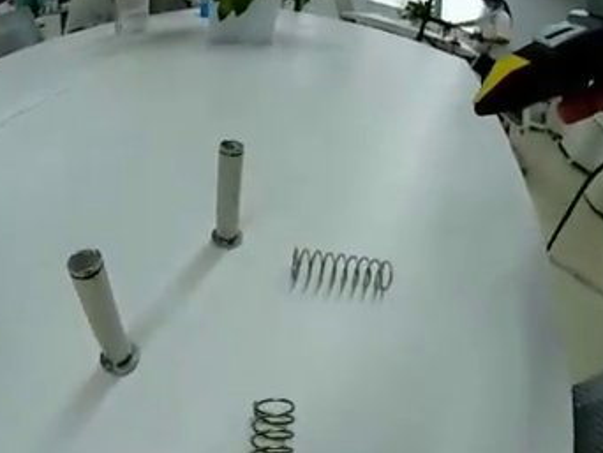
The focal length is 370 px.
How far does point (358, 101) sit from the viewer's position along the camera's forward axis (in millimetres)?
464

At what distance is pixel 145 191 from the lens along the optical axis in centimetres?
23.2

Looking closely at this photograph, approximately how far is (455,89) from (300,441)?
0.806 meters

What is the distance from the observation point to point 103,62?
0.529m

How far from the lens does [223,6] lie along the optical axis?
61.2 centimetres

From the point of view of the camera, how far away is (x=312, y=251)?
21.0 centimetres

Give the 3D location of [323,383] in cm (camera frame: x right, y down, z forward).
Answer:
(1.0, 6.4, 14.4)

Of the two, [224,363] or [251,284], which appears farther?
[251,284]

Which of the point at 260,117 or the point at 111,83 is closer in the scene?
the point at 260,117

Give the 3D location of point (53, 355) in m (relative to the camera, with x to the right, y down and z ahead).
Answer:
(-0.108, 0.050, 0.129)

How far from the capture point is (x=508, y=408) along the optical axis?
148 millimetres

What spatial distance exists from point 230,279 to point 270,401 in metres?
0.069

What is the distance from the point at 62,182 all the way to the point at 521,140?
439.8 cm

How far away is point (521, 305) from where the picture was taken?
8.27 inches

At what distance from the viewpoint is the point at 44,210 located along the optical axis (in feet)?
0.672

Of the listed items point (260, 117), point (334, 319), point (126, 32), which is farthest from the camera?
point (126, 32)

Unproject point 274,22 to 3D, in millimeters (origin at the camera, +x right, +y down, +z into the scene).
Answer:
(-48, -445, 716)

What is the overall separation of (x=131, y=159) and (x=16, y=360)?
179 millimetres

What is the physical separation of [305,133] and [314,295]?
20.2cm

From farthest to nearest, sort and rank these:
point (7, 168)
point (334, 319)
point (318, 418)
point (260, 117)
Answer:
point (260, 117), point (7, 168), point (334, 319), point (318, 418)

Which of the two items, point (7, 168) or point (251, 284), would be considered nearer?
point (251, 284)

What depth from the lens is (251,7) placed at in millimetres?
650

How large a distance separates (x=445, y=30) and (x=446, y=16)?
50.7 cm
